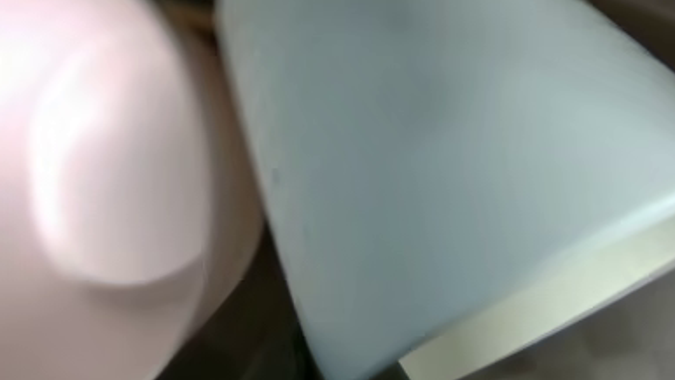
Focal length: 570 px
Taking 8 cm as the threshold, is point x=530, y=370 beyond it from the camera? yes
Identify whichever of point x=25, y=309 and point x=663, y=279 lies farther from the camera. point x=25, y=309
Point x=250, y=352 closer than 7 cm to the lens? no
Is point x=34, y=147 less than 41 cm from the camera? yes
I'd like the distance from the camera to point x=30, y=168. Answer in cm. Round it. about 19 cm
